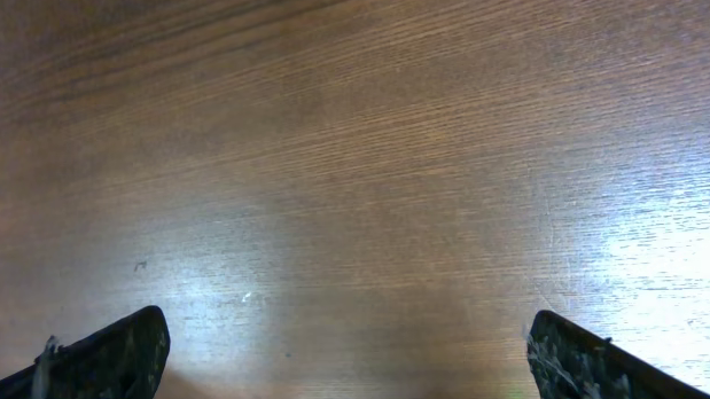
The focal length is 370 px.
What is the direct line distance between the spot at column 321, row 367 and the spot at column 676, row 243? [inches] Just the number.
9.8
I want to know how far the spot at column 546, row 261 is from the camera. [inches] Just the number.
8.9
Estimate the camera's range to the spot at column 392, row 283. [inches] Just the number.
10.1
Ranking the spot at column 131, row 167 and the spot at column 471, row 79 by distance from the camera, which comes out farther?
spot at column 131, row 167
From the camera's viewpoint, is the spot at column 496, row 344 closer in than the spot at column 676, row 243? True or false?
false
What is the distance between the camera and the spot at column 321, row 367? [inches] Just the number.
11.8
